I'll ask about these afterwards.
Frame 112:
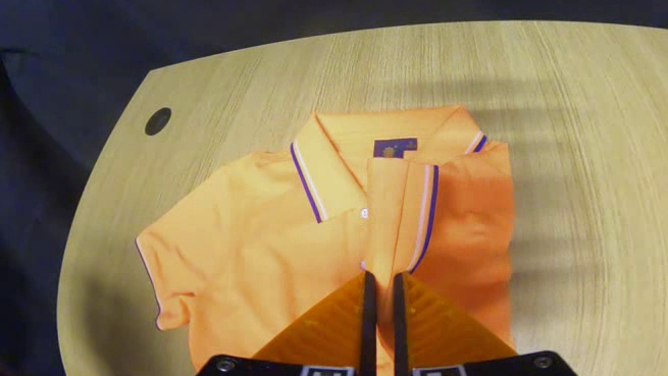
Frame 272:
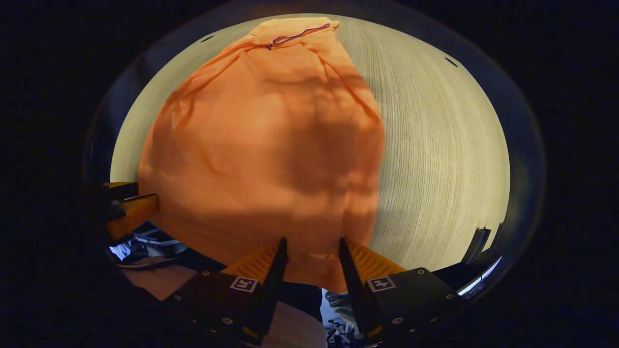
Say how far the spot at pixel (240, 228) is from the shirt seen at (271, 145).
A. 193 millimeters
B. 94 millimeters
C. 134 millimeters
B
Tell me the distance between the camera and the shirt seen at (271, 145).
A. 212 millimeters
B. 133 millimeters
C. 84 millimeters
B
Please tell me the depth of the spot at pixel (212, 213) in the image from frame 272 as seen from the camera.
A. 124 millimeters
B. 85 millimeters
A
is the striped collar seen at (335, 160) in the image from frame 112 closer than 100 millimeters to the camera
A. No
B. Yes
A
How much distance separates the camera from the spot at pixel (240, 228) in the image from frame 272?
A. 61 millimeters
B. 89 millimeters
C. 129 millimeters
C
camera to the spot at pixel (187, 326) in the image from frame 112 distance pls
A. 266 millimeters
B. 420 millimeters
A
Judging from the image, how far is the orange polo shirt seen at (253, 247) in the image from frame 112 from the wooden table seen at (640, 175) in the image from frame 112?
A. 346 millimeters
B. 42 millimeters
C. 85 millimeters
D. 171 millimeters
A
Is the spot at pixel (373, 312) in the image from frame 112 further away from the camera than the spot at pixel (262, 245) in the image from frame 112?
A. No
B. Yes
A
